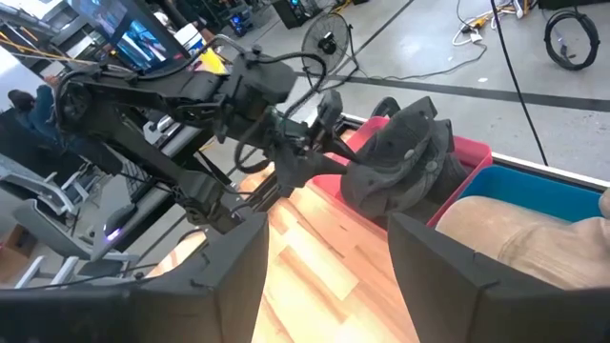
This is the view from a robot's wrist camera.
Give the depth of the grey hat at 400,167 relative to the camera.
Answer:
42.3 cm
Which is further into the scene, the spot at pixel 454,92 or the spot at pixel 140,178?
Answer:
the spot at pixel 454,92
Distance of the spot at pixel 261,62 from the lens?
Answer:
38.0 cm
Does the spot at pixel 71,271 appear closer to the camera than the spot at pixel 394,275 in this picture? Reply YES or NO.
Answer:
NO
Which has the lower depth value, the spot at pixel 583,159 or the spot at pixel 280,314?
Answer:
the spot at pixel 280,314
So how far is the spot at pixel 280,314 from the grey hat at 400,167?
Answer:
30.7 cm
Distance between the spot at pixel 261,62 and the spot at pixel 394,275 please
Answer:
34.5 cm
